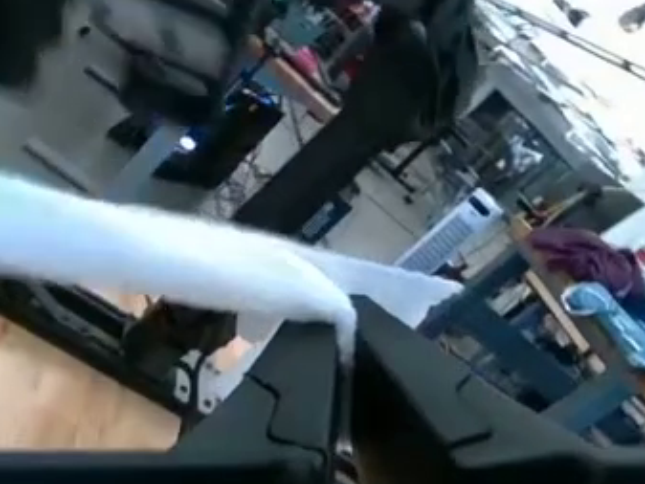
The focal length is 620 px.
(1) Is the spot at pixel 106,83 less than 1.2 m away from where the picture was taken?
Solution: No
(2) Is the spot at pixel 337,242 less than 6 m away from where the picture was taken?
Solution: Yes
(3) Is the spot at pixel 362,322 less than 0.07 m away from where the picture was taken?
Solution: No
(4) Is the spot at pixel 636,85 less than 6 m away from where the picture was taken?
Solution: Yes
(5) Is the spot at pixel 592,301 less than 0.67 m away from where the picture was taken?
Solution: No
